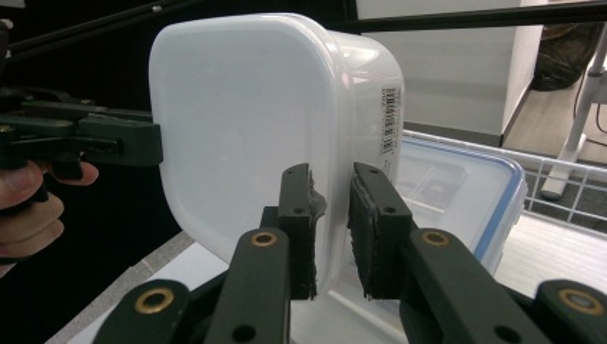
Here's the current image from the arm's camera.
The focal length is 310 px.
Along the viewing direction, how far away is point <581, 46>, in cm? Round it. 178 cm
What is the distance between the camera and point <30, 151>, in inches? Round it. 6 in
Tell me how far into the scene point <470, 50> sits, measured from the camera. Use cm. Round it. 143 cm
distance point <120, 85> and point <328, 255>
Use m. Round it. 1.17 m
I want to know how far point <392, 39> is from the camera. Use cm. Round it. 161 cm
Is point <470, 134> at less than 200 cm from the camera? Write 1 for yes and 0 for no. 1
